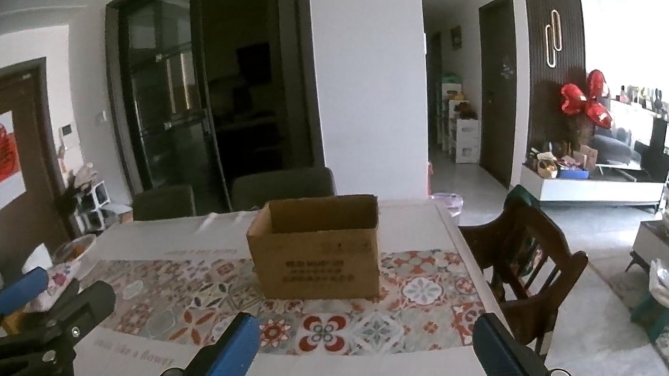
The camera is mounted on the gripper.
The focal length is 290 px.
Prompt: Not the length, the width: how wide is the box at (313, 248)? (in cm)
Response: about 22.5 cm

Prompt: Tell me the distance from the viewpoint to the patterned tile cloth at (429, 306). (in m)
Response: about 0.512 m

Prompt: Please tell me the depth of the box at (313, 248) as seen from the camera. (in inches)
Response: about 19.1 in

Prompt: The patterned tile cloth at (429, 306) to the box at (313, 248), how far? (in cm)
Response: about 23.1 cm

